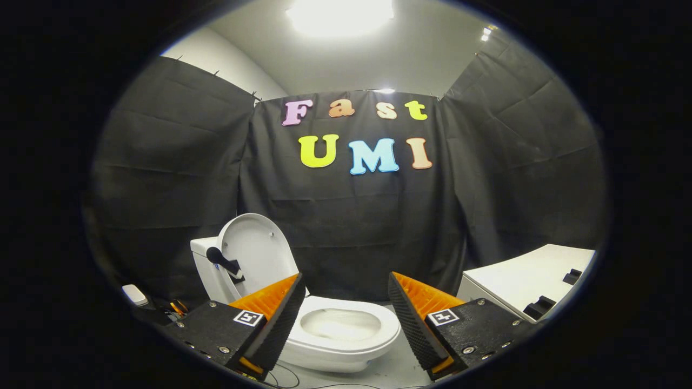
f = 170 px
(1) What's the distance to point [386, 158] from the camera position in m?
Solution: about 1.3 m
(2) Depth estimate for point [379, 195], please. Measure in m.
Solution: about 1.2 m
(3) Let me know the depth of point [220, 121]. Measure in m.
Solution: about 1.0 m
(4) Estimate, in the real 3D scene, the distance from point [386, 158] to point [350, 85]. Measure in m.
Solution: about 1.9 m
(5) Could you check which is nearer to the camera, point [350, 85] or point [427, 279]?
Solution: point [427, 279]
(6) How far does the camera sit from point [316, 225] in m?
Solution: about 1.2 m
(7) How far is point [427, 279] located from point [316, 225] in m?
Solution: about 1.0 m
(8) Compute the depth of point [451, 156] in camera coordinates. Measure in m.
Solution: about 1.1 m
